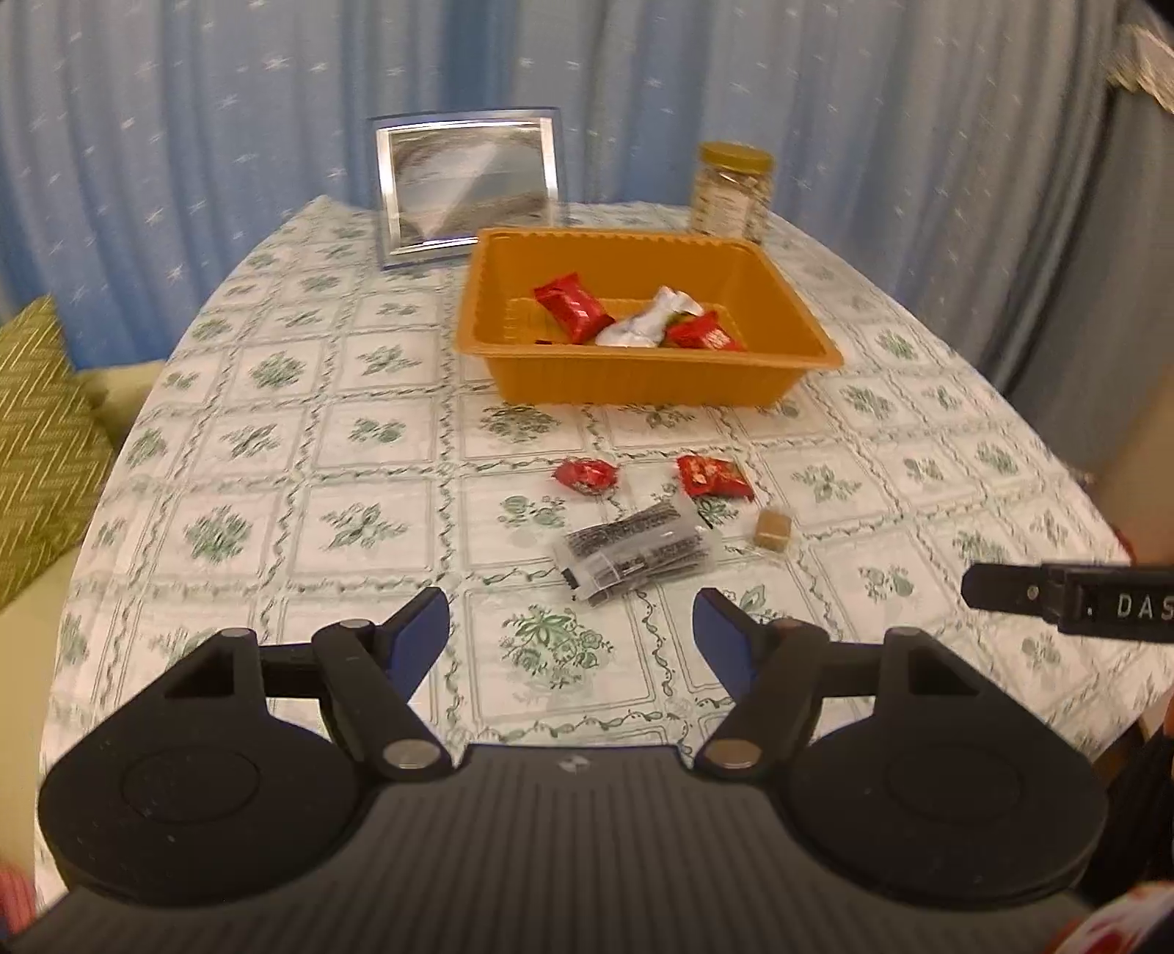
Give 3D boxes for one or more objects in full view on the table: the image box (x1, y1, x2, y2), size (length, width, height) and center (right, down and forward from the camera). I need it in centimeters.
1. clear plastic packet: [554, 492, 712, 605], [8.0, 3.9, 2.1], [2.6, 4.2, 28.6] cm

